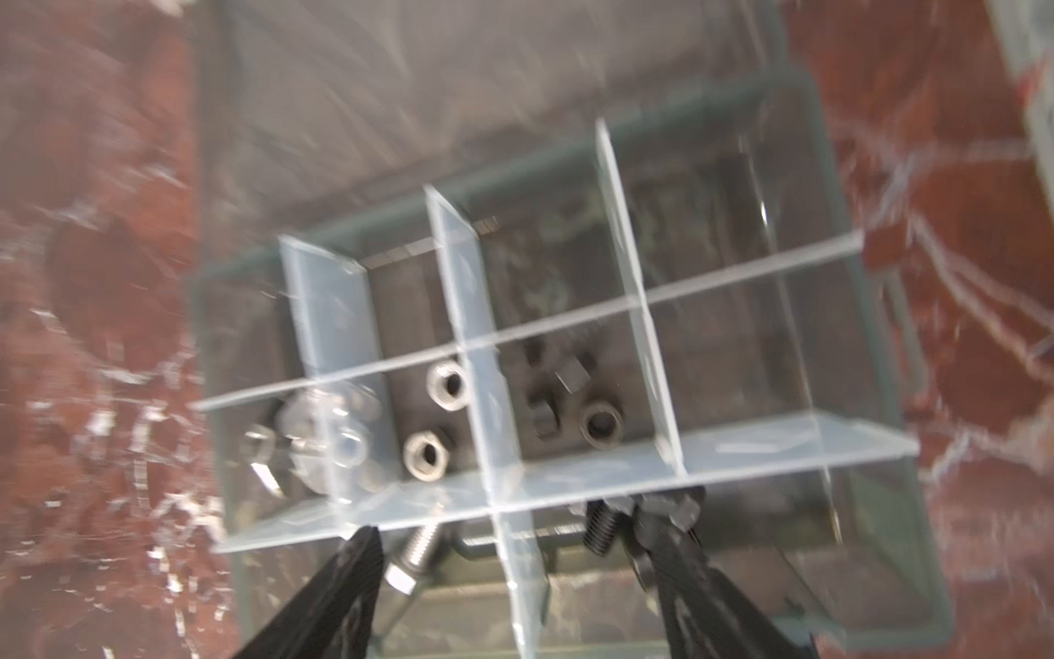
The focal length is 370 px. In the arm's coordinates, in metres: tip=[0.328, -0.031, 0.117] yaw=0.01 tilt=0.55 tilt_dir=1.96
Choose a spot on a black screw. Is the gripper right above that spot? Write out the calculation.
Black screw: at (601, 515)
Going straight down, the gripper lands at: (561, 442)
Error right in the picture ≈ 0.021 m
Error up in the picture ≈ -0.028 m
Picture right, in the arm's axes = (cos(yaw), sin(yaw)) = (cos(0.01), sin(0.01)) = (1.000, 0.010)
Picture up, in the arm's axes = (-sin(yaw), cos(yaw)) = (-0.010, 1.000)
Move = error right · picture right + error up · picture up = 0.021 · (1.000, 0.010) + (-0.028) · (-0.010, 1.000) = (0.021, -0.028) m
Goal = tip + move = (0.328, -0.031) + (0.021, -0.028) = (0.349, -0.059) m
Length of the move = √(0.021² + (-0.028)²) = 0.035 m
Lined up (within 0.02 m)? 0.035 ≥ 0.02, so no
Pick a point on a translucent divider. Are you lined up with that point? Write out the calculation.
Translucent divider: at (671, 437)
Going straight down, the gripper lands at: (561, 442)
Error right in the picture ≈ 0.045 m
Error up in the picture ≈ 0.017 m
Picture right, in the arm's axes = (cos(yaw), sin(yaw)) = (cos(0.01), sin(0.01)) = (1.000, 0.010)
Picture up, in the arm's axes = (-sin(yaw), cos(yaw)) = (-0.010, 1.000)
Move = error right · picture right + error up · picture up = 0.045 · (1.000, 0.010) + 0.017 · (-0.010, 1.000) = (0.045, 0.017) m
Goal = tip + move = (0.328, -0.031) + (0.045, 0.017) = (0.373, -0.014) m
Length of the move = √(0.045² + 0.017²) = 0.048 m
Lined up (within 0.02 m)? 0.048 ≥ 0.02, so no
